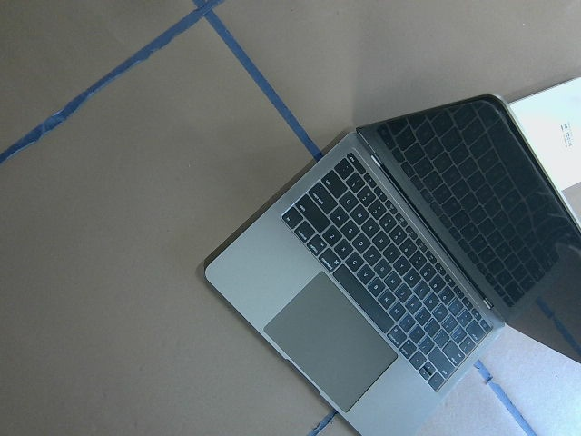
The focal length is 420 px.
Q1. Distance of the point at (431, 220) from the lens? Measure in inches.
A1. 18.3 in.

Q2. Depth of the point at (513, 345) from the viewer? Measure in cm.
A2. 52.6 cm.

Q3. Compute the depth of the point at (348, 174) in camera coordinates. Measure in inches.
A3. 17.4 in.

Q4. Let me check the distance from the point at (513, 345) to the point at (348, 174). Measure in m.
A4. 0.310 m.

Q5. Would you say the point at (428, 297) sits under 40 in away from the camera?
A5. Yes.

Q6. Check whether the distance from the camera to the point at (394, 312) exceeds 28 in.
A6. No.

